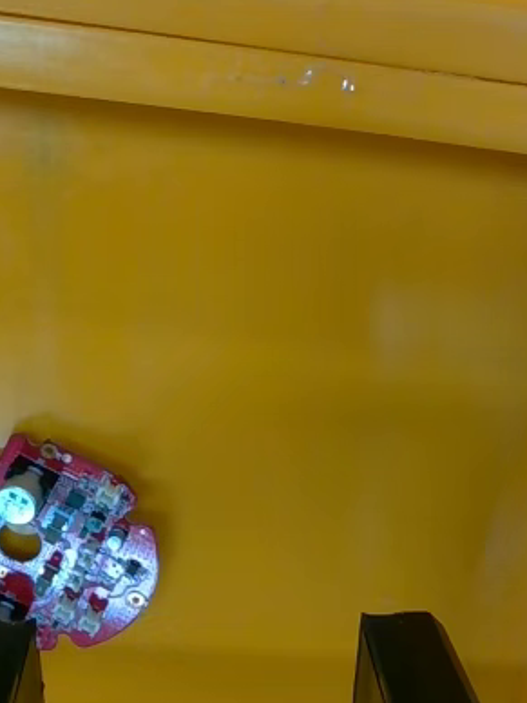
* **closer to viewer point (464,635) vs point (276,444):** point (276,444)
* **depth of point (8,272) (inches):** 9.1
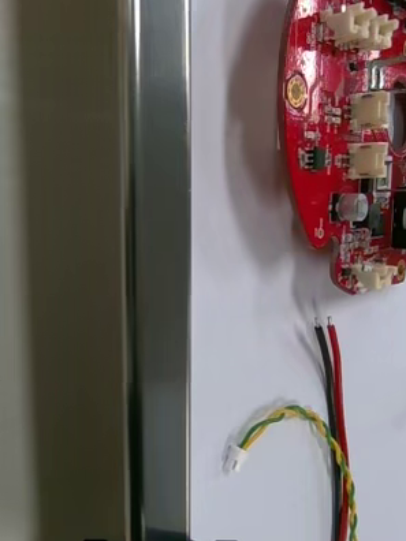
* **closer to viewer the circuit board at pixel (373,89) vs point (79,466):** point (79,466)
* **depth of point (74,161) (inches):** 4.1
